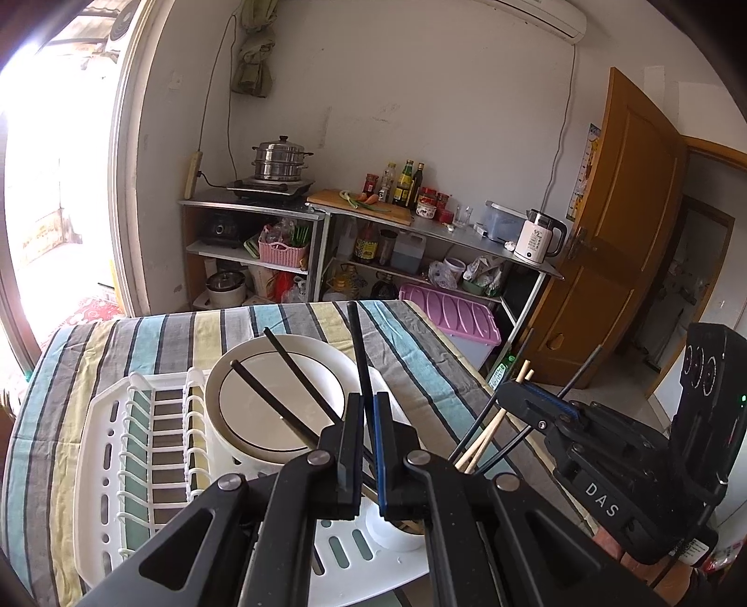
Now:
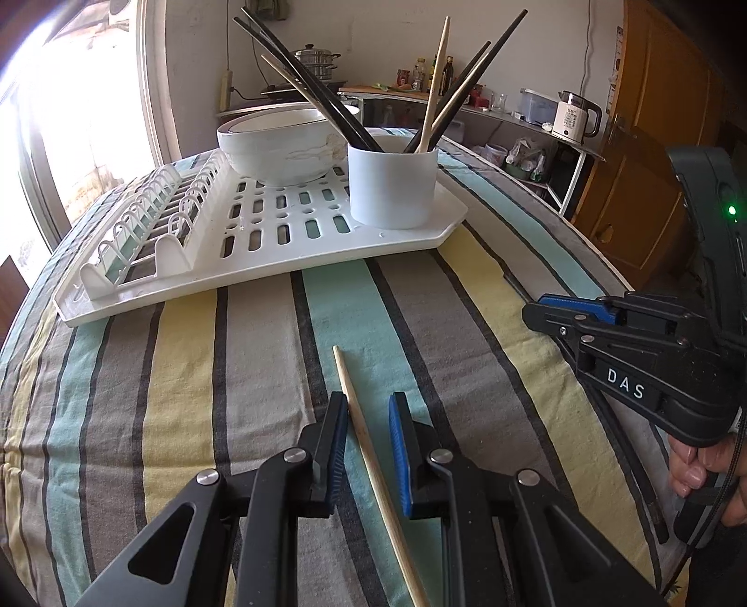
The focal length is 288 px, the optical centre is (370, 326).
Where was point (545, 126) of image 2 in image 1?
[508, 246]
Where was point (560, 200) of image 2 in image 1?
[515, 317]
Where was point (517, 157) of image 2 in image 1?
[475, 273]
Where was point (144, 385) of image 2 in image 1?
out of view
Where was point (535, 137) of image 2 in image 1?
[496, 257]
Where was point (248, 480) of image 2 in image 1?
on the gripper
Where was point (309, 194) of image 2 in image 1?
hidden
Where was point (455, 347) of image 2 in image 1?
out of view
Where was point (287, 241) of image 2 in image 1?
[321, 567]
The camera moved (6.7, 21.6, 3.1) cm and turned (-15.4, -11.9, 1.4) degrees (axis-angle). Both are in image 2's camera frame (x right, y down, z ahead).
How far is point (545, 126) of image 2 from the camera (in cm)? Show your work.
Same point in image 1: (508, 246)
Lens distortion: too large to triangulate
Estimated depth ≈ 87.4 cm
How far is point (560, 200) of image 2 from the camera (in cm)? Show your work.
Same point in image 1: (515, 317)
Lens distortion: too large to triangulate
Estimated depth ≈ 110.1 cm
